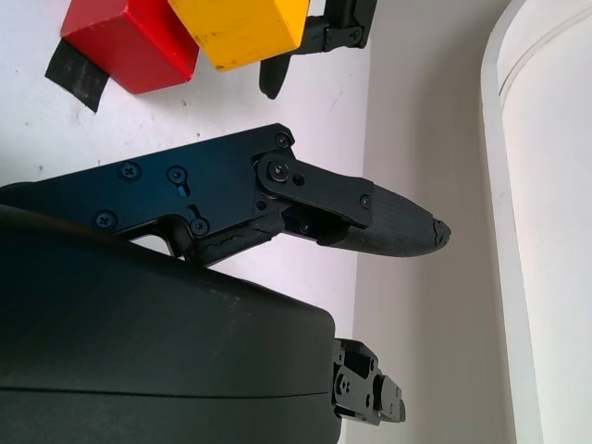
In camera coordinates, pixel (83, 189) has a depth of 7 cm.
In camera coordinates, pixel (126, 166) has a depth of 7 cm.
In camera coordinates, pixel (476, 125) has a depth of 80 cm.
